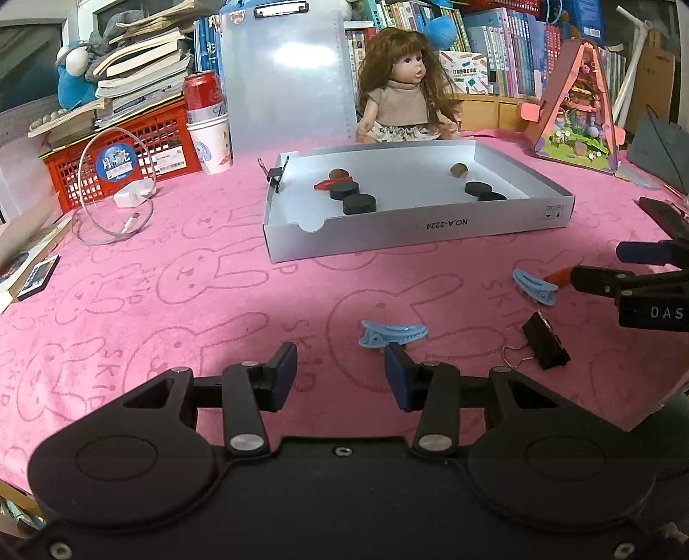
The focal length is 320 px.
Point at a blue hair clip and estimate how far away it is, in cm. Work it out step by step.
Position in the image: (379, 335)
Opposite edges: (364, 334), (420, 338)
Apparent size = √((420 - 364)² + (338 - 334)²) = 56 px
True size ≈ 3.4 cm
Distance from the camera = focal length × true size / apparent size = 320 × 3.4 / 56 = 19.4 cm
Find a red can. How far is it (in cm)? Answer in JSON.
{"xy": [202, 88], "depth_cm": 42.3}
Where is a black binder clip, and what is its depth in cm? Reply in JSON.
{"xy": [549, 350], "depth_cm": 15.2}
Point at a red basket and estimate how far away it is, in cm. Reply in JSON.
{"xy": [161, 129], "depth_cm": 49.8}
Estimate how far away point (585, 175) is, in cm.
41.8
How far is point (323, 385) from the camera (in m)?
0.166
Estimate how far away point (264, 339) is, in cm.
19.5
